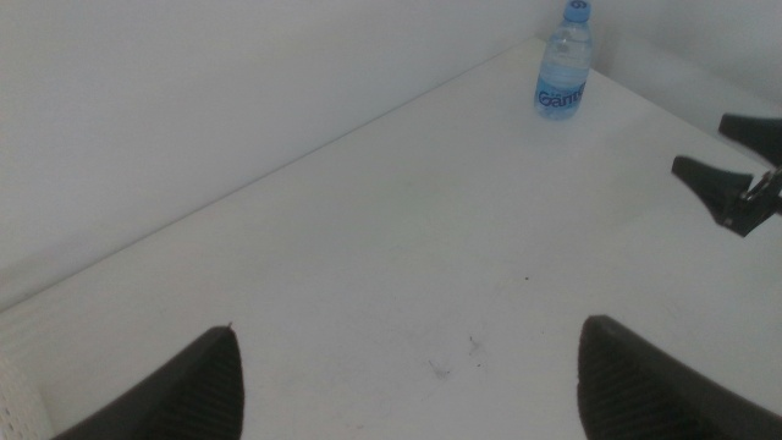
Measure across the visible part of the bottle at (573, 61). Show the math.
True span ≈ 6.3 cm
Endpoints: (543, 54), (590, 65)
Apparent span = sqrt((590 - 543)^2 + (65 - 54)^2) = 48 px
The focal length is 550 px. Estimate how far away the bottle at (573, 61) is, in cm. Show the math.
Depth = focal length * true span / apparent span = 550 * 6.3 / 48 = 72.2 cm
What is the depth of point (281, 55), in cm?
66.3
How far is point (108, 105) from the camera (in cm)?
56.5
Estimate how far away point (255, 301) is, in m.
0.631
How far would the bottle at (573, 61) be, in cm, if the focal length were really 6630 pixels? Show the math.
Depth = focal length * true span / apparent span = 6630 * 6.3 / 48 = 870.2 cm
